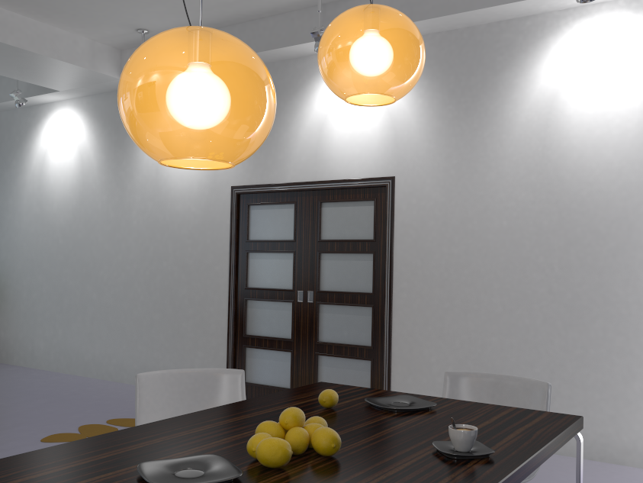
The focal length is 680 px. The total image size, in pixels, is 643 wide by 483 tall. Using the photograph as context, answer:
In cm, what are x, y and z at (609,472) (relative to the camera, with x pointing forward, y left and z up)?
(440, -187, -151)

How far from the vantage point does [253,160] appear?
6422 mm

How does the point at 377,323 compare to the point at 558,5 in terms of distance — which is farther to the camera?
the point at 377,323

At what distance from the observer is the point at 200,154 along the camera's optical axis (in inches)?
57.6

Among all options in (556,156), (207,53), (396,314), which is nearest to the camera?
(207,53)

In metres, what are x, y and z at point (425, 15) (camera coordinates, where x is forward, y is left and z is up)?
(5.19, -0.79, 1.72)

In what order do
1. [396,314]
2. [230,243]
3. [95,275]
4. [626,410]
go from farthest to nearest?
1. [95,275]
2. [230,243]
3. [396,314]
4. [626,410]

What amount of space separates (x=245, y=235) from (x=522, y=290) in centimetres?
269

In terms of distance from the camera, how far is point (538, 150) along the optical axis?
498 centimetres

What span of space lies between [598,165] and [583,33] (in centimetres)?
96

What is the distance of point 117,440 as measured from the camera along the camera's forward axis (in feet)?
6.40

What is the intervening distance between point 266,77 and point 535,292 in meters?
3.90

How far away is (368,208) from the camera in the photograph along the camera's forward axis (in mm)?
5764

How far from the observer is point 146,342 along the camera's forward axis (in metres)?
7.10

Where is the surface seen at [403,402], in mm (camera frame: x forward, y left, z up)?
(2571, -314, -613)

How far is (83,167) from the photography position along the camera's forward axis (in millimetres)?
7778

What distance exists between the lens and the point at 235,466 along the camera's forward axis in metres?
1.68

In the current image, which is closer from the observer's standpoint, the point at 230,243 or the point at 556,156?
the point at 556,156

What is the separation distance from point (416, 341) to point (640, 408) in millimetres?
1677

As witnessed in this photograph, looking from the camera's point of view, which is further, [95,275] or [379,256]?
[95,275]

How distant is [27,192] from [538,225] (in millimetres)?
6239

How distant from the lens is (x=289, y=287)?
20.3ft

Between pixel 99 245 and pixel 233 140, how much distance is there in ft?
21.4
